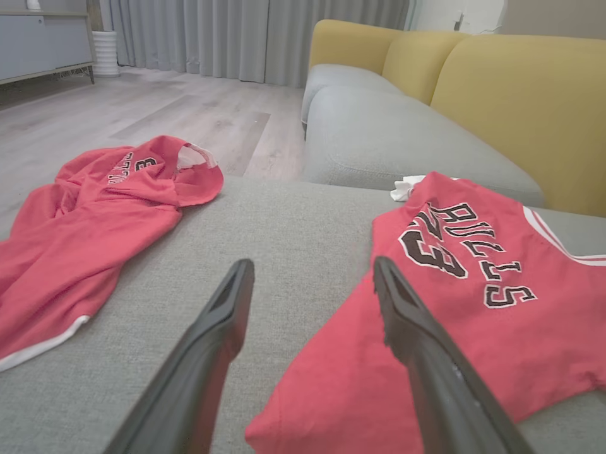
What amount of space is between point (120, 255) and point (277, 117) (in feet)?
7.339

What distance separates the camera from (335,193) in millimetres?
457

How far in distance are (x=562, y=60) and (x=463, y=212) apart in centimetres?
78.4

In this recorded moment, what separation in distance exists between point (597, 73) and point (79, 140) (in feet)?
6.434

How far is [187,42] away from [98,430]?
4.068 meters

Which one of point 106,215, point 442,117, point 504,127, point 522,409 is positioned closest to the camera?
point 522,409

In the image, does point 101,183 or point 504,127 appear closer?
point 101,183

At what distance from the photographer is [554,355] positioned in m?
0.218

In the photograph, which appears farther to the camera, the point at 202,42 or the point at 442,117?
the point at 202,42

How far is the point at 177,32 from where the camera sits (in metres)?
3.392

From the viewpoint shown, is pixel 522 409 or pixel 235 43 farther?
pixel 235 43

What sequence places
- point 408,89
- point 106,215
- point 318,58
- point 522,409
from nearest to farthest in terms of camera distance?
point 522,409 → point 106,215 → point 408,89 → point 318,58

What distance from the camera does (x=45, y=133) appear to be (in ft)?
5.109

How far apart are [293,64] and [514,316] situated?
3798 mm

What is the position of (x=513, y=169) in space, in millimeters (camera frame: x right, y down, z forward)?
(551, -152, 787)

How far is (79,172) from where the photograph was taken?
0.389 m

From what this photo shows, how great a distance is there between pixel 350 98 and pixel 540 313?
113.1 cm

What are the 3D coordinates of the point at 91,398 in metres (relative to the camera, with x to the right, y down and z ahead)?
(-0.132, 0.107, 0.187)

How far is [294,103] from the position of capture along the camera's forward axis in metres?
2.806

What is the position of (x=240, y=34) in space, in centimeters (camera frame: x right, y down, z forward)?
(-66.7, -207.7, 338.4)

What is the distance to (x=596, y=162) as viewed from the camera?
25.39 inches

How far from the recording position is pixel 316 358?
18.3cm

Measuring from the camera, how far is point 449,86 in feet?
4.607
